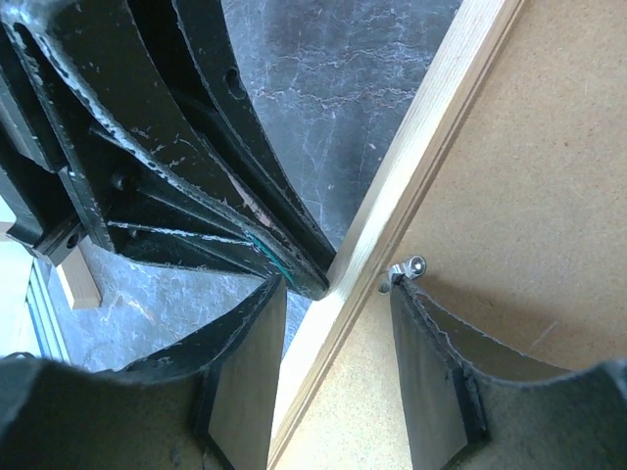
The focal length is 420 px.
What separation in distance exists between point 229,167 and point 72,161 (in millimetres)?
42

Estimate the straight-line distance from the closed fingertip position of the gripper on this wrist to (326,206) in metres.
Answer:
0.06

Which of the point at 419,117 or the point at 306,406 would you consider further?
the point at 306,406

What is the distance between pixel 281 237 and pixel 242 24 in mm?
174

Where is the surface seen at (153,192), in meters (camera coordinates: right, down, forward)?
(-0.054, -0.014, 0.148)

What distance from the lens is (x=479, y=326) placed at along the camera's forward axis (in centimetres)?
13.1

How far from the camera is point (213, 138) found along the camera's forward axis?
131mm

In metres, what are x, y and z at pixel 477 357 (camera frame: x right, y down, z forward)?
(0.030, 0.022, 0.074)

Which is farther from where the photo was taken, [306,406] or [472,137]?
[306,406]

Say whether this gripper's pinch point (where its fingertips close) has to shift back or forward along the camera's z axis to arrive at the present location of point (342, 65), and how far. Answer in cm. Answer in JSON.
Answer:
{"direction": "forward", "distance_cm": 4.6}

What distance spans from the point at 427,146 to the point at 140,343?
29.6cm

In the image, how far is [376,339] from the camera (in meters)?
0.16

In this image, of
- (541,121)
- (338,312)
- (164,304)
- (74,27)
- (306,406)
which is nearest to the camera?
(74,27)

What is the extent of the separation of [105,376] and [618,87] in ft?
0.43

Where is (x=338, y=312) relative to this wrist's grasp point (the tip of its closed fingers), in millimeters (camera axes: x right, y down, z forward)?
(1, 13, 15)

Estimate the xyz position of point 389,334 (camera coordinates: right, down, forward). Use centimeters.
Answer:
(2.9, 3.7, 15.6)

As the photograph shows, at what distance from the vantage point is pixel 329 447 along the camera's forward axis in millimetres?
176

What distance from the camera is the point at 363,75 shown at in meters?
0.18

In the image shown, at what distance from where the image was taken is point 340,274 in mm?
163

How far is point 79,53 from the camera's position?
8.8 centimetres

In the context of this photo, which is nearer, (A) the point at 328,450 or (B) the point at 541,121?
(B) the point at 541,121

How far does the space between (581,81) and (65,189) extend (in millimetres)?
162

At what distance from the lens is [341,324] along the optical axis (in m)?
0.17

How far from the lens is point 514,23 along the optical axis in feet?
0.41

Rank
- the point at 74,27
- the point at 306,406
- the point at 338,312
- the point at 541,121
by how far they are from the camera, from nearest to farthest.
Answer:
1. the point at 74,27
2. the point at 541,121
3. the point at 338,312
4. the point at 306,406

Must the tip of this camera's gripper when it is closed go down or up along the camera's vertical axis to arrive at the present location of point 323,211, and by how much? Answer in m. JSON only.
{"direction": "up", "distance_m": 0.029}

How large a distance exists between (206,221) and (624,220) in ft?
0.41
